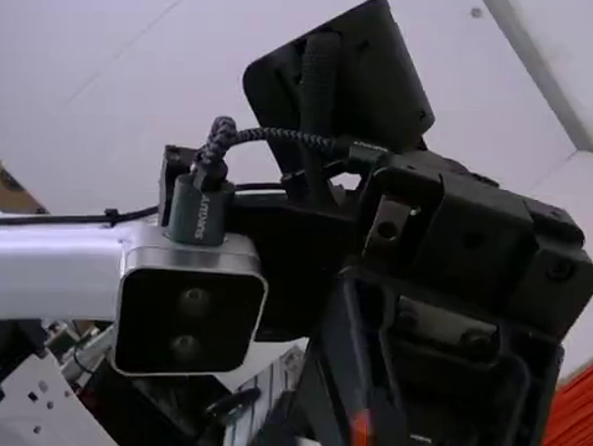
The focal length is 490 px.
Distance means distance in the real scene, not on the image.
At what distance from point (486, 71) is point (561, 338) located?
0.763 m

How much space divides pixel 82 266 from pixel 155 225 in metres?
0.142

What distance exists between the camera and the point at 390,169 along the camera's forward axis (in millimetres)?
138

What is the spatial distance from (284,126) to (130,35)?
0.656 metres

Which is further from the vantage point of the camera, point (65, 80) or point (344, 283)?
point (65, 80)

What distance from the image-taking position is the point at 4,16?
2.501 ft

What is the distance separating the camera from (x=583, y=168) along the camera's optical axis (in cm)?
77.8

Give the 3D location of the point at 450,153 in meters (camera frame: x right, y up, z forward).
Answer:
(0.266, 0.120, 0.827)

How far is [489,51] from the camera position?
792 mm

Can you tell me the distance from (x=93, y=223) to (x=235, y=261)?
0.579 feet

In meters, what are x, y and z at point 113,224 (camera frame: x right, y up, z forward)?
(-0.104, -0.001, 0.284)

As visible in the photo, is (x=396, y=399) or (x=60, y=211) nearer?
(x=396, y=399)

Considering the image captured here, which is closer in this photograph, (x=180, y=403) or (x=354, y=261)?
(x=354, y=261)

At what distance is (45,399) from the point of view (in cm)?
36.4

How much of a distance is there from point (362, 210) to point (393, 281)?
0.026 meters

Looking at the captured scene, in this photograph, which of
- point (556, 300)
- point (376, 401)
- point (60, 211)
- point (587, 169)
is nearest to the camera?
point (376, 401)

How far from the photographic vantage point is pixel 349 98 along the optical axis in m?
0.196

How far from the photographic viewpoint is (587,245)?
622 mm

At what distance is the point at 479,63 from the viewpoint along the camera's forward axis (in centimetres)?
79.6

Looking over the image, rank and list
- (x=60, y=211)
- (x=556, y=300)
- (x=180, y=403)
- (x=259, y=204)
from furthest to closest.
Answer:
(x=180, y=403), (x=60, y=211), (x=259, y=204), (x=556, y=300)

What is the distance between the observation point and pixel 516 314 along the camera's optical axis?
0.134 m

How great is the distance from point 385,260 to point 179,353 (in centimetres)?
7.0

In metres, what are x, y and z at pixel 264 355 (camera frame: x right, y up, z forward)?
(-0.059, -0.249, 0.912)
